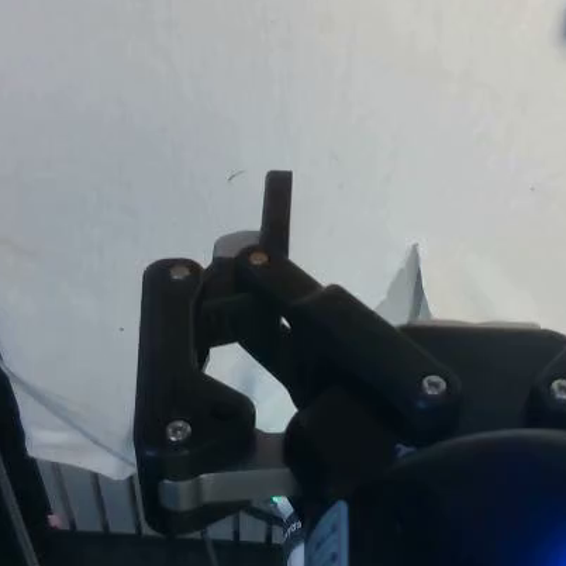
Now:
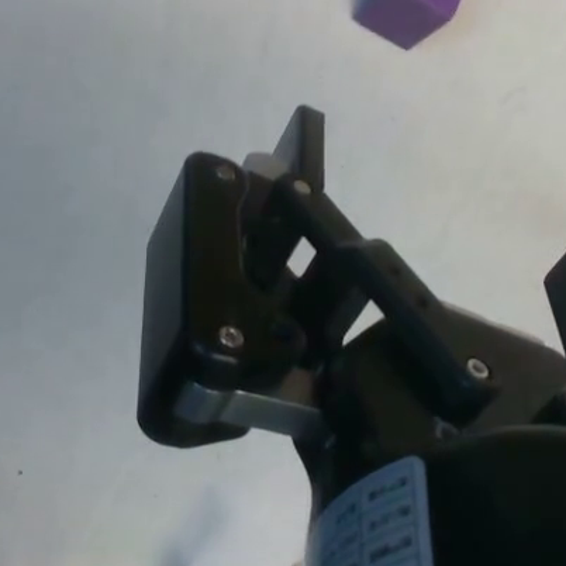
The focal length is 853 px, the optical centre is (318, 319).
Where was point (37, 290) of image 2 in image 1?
[79, 191]
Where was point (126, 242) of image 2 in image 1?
[124, 146]
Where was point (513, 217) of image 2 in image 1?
[388, 73]
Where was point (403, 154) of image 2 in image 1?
[288, 43]
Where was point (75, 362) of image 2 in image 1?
[121, 239]
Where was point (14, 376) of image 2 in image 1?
[86, 255]
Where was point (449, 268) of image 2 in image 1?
[356, 121]
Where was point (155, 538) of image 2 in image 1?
[222, 365]
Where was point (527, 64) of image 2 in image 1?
out of view
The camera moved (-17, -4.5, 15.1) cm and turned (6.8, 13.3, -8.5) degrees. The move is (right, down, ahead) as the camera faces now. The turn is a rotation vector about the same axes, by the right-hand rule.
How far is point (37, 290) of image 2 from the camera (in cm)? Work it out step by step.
Match in image 1: (79, 191)
Lens distortion: small
With the camera's turn undone = (79, 191) rotated by (-6.8, -13.3, 8.5) degrees = (-131, 234)
Parallax in x = -131 - 37 = -168 px
Pixels from centre = -131 - 318 = -449 px
Depth = (focal length * move right - pixels from centre * move ahead) / parallax = (853 * (-17) - (-449) * 15.1) / (-168) = (-14501 - (-6779.9)) / (-168) = -7721.1 / (-168) = 46.0 cm
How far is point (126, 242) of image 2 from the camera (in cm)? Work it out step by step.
Match in image 1: (124, 146)
Lens distortion: small
With the camera's turn undone = (124, 146) rotated by (-6.8, -13.3, 8.5) degrees = (-70, 196)
Parallax in x = -70 - 126 = -196 px
Pixels from centre = -70 - 318 = -388 px
Depth = (focal length * move right - pixels from centre * move ahead) / parallax = (853 * (-17) - (-388) * 15.1) / (-196) = (-14501 - (-5858.8)) / (-196) = -8642.2 / (-196) = 44.1 cm
